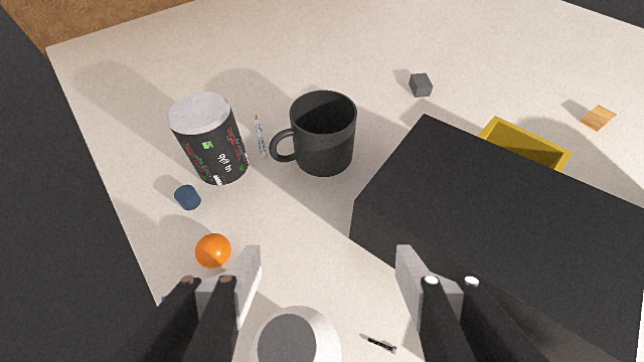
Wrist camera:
**Question:** Give me the depth of the pencil at column 261, row 139. [cm] Tell me briefly.
**Answer:** The pencil at column 261, row 139 sits about 44.9 cm away.

**Question:** How far is the box at column 513, row 238 located from the bolt at column 383, row 345 in cm? Tell me briefly.
**Answer:** My estimate is 16.0 cm.

**Question:** Distance of the box at column 513, row 238 from the lens in cm? Tell me briefly.
**Answer:** It's roughly 25.9 cm from the lens.

**Question:** Looking at this photo, what's the depth of the mug at column 322, row 121 in cm? Tell me briefly.
**Answer:** 44.1 cm from the camera.

**Question:** Range to the spot at column 42, row 130 in cm? Tell me briefly.
**Answer:** The camera is 171.0 cm from the spot at column 42, row 130.

**Question:** how far is it the bottle at column 296, row 338 to the cylinder at column 187, row 197
[cm] Tell me briefly.
**Answer:** I'd say 28.1 cm.

**Question:** So how much further back is the cylinder at column 187, row 197 than the bottle at column 296, row 338, then in cm? Tell me briefly.
**Answer:** About 22.3 cm.

